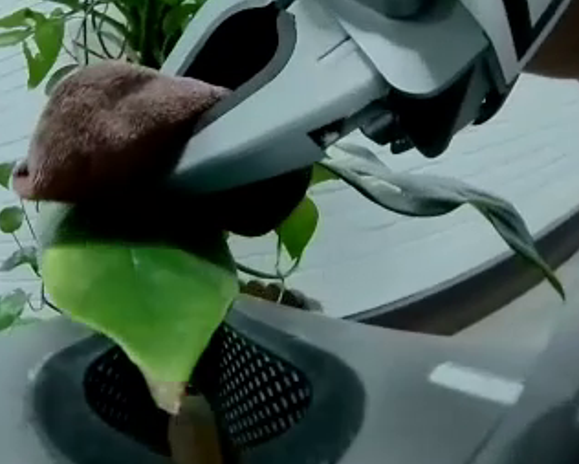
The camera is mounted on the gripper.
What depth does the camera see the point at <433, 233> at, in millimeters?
851 millimeters

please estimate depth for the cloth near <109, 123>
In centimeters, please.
8.3 centimeters

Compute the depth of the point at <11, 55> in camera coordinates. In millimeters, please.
464 millimeters

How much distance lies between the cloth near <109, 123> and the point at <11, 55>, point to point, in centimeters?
102.2 centimeters

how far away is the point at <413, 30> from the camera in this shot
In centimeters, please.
7.9 centimeters

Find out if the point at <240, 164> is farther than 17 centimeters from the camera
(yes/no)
no

